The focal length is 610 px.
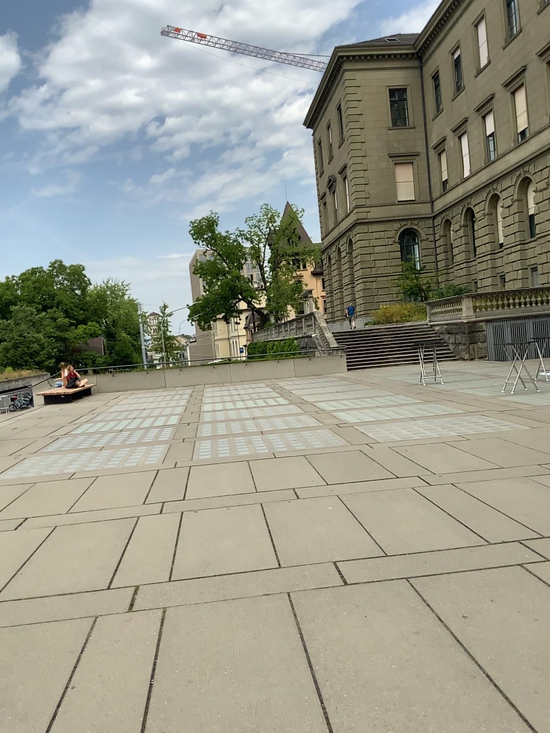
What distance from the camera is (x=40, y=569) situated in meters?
4.37

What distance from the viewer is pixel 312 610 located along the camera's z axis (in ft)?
11.3

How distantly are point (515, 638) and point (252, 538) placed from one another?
7.37ft

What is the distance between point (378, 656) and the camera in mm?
2902

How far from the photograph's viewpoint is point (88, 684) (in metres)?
2.84

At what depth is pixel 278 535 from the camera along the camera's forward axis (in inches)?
187

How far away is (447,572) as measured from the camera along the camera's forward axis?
3799 millimetres

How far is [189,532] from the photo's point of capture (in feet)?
16.4

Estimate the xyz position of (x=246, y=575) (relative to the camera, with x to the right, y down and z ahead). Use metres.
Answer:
(-0.20, 1.39, 4.01)

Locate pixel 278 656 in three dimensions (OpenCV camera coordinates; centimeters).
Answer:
(1, 142, 297)

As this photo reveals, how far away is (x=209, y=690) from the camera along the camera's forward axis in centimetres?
273

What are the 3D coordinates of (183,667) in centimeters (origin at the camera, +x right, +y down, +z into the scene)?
(-45, 145, 293)

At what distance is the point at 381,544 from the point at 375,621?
45.3 inches

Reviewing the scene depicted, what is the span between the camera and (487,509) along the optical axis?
4.83 m
